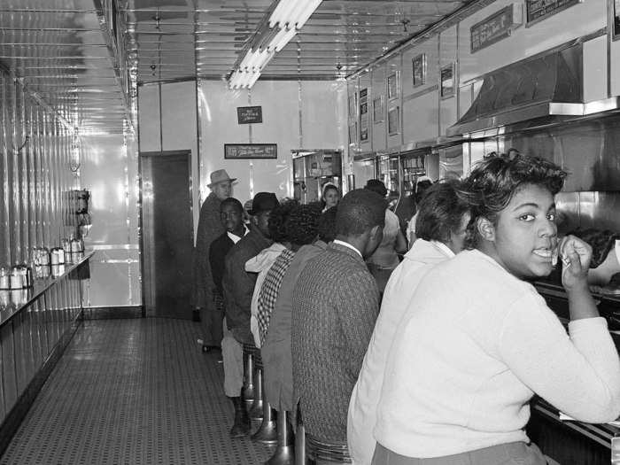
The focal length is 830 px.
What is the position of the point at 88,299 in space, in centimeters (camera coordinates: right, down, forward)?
(-334, 101, 1242)

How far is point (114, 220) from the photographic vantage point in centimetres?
1248

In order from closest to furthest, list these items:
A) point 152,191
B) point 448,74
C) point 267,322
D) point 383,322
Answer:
point 383,322 → point 267,322 → point 448,74 → point 152,191

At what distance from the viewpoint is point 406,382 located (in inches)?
68.9

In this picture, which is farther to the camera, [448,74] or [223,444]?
[448,74]

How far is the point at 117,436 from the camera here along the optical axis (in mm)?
6055

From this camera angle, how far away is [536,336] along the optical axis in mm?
1619

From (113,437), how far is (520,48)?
438 centimetres

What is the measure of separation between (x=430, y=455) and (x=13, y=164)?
21.4 feet

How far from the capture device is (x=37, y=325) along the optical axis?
7.66 meters

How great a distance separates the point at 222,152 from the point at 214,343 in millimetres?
3933

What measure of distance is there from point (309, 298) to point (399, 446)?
4.37 ft

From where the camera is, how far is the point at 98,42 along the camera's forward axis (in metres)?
5.54

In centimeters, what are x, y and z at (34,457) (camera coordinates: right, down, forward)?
(-189, 154, 566)

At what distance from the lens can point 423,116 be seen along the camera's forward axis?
9.02 metres

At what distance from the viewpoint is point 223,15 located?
25.8 ft

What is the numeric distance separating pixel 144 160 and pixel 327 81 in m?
2.97

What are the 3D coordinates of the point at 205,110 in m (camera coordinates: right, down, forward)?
(-1.51, -1.78, 12.02)

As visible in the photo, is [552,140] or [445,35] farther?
[445,35]

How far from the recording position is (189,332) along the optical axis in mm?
10914

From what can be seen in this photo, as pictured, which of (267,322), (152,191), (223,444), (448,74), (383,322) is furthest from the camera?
(152,191)

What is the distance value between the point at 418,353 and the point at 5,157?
6106 millimetres

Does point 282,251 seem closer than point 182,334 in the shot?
Yes
